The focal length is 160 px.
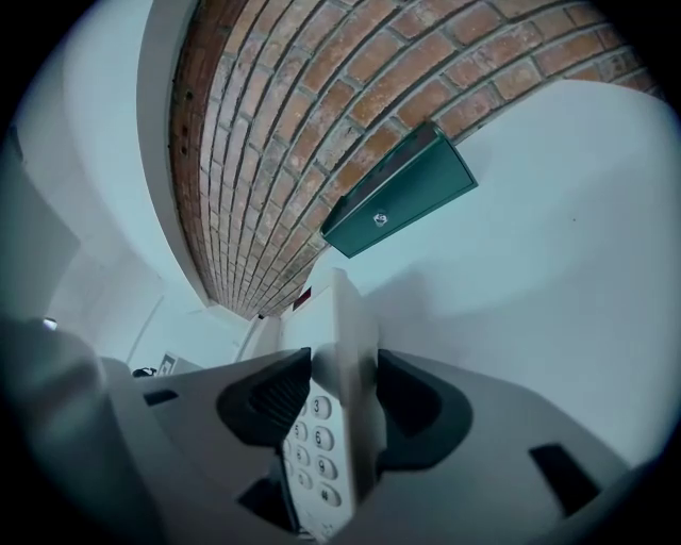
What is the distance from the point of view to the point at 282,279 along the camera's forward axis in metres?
0.81

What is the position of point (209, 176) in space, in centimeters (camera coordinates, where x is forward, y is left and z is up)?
(40.5, 45.6, 32.9)

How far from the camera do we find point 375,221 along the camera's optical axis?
22.9cm

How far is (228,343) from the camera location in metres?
2.05

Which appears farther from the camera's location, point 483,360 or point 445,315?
point 445,315

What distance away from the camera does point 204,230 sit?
66.6cm

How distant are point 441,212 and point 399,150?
5.77 inches

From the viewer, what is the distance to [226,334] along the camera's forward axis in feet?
6.78

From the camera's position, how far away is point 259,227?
545 mm

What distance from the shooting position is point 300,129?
27.0 centimetres

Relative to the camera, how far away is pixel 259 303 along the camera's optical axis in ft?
4.34

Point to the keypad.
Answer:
[311, 425]

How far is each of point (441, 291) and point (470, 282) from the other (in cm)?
2.7

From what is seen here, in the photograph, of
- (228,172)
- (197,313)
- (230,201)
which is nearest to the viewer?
(228,172)

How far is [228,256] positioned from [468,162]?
1.05 metres

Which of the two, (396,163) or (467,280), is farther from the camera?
(396,163)

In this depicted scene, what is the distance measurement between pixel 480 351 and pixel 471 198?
0.506 feet

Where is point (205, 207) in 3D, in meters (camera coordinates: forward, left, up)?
(0.528, 0.576, 0.276)
